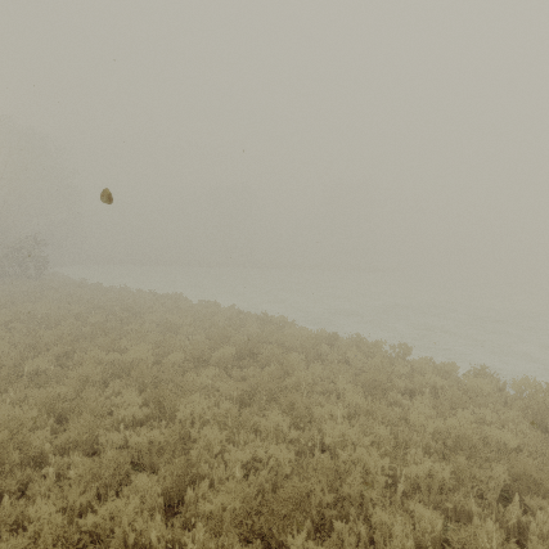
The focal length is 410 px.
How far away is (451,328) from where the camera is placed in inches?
725

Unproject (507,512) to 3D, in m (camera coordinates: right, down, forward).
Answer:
(2.66, 2.72, 4.84)

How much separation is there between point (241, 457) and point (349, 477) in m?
1.55

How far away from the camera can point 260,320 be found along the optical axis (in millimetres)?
15666

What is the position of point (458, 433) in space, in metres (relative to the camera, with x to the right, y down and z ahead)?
(2.77, 2.40, 6.32)

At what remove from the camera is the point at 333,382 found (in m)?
9.52

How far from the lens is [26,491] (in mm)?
5062

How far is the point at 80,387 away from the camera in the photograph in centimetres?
804

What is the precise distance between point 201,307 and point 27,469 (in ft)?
43.2

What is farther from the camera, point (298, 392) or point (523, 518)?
point (298, 392)

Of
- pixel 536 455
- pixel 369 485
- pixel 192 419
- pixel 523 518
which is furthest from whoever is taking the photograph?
pixel 192 419

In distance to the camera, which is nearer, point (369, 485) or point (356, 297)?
point (369, 485)

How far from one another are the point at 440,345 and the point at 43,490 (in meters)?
13.4

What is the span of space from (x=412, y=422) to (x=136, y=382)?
528 cm

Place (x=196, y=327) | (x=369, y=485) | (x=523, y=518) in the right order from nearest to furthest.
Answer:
(x=369, y=485) → (x=523, y=518) → (x=196, y=327)

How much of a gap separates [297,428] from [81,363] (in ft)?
17.1

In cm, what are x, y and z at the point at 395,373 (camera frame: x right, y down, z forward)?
(277, 226, 953)

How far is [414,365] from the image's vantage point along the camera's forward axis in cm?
1031

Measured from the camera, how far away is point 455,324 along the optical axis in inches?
764

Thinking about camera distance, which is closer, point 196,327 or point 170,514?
point 170,514

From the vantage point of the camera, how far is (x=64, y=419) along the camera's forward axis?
7.26m
